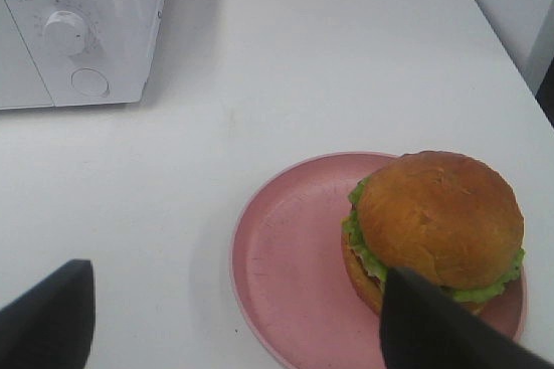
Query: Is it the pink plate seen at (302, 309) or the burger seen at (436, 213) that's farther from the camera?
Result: The pink plate
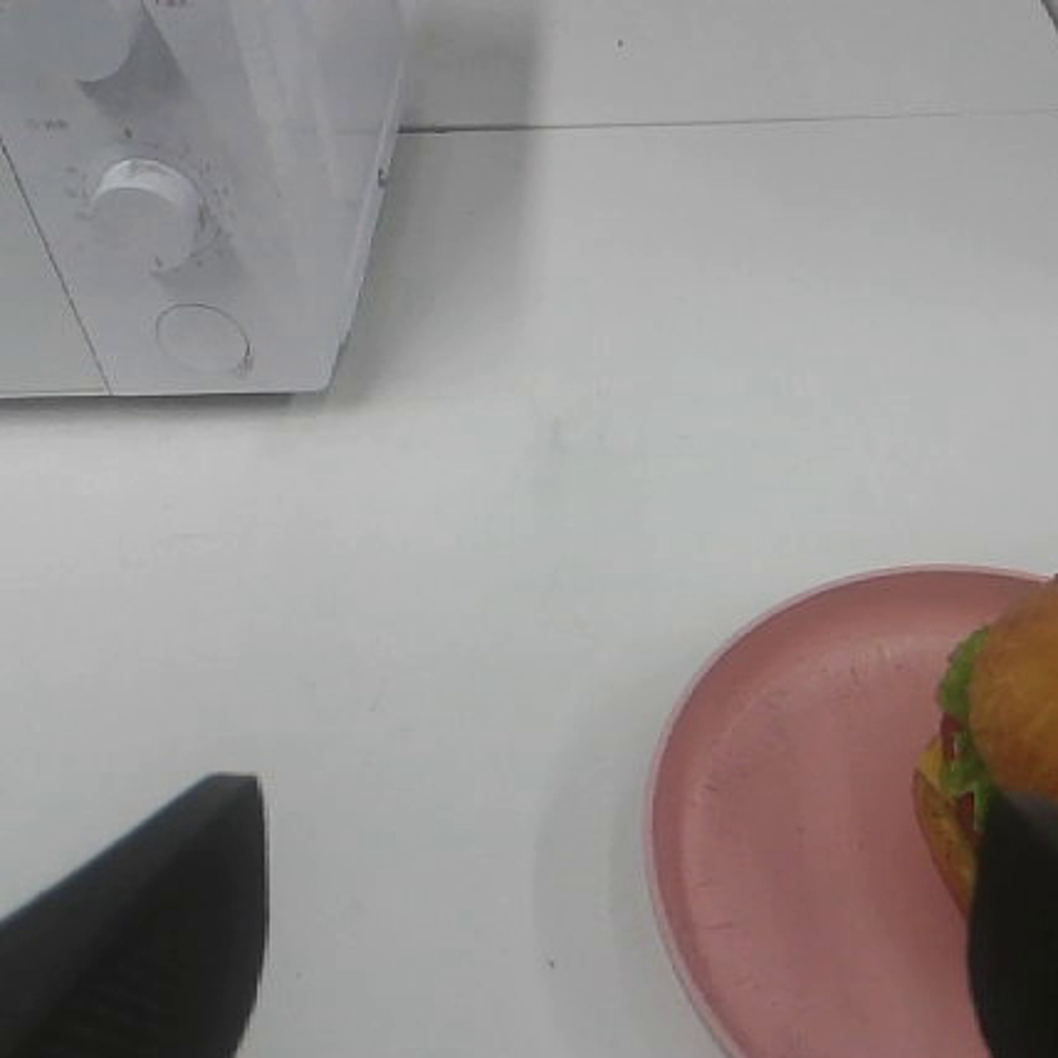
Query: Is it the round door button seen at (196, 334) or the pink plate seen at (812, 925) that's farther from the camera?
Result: The round door button
